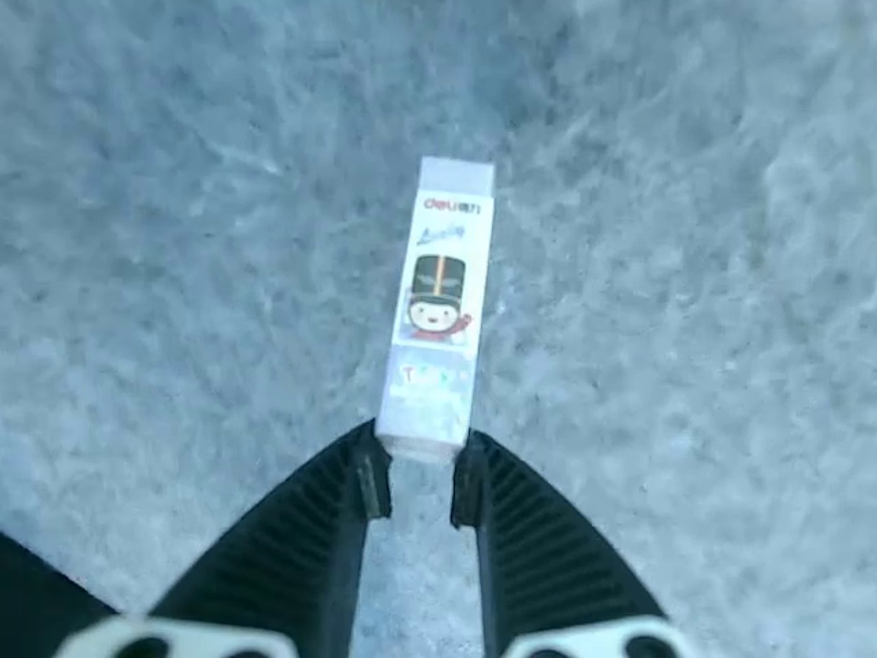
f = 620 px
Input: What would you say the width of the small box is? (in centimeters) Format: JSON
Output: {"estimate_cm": 1.6}
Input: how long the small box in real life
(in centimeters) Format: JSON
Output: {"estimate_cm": 6.0}
